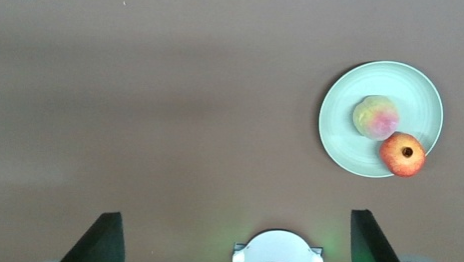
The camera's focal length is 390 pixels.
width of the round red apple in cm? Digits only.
7
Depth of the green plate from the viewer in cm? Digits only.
70
